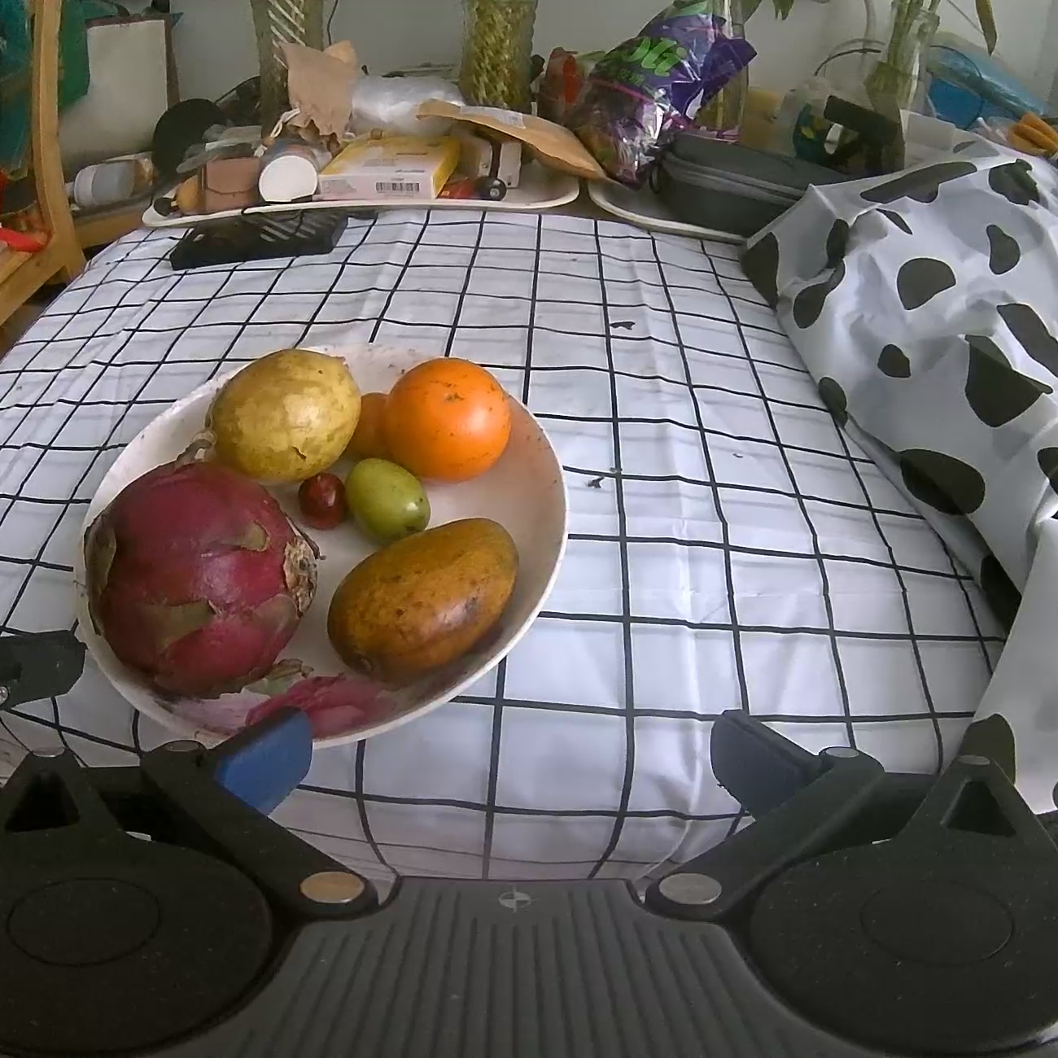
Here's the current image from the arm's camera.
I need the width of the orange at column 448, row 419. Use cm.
A grasp on the orange at column 448, row 419 requires a jaw opening of about 5 centimetres.
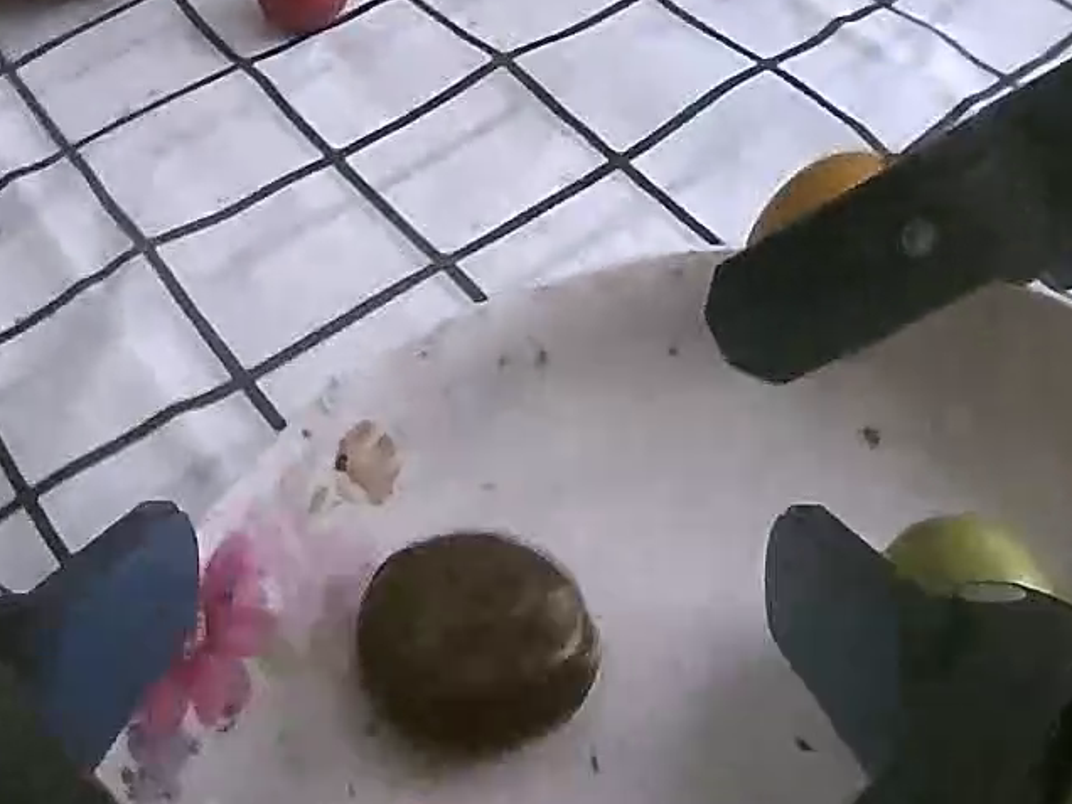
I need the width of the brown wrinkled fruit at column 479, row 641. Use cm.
A grasp on the brown wrinkled fruit at column 479, row 641 requires a jaw opening of about 3 centimetres.
